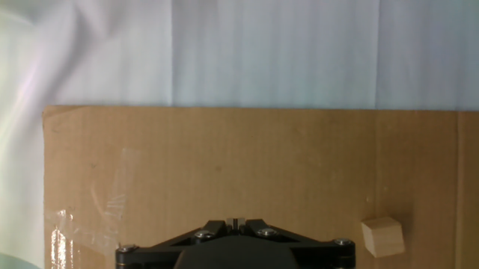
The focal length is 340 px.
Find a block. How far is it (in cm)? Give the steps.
Position in the image: (382, 236)
Edges: (364, 240), (402, 233)
Size in the image = sqrt((402 - 364)**2 + (240 - 233)**2) = 39 px
True size ~ 3.7 cm
Distance = focal length * true size / size in the image = 340 * 3.7 / 39 = 32.3 cm
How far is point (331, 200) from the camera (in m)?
0.355
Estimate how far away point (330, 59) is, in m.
0.358
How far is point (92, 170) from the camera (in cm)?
35.3
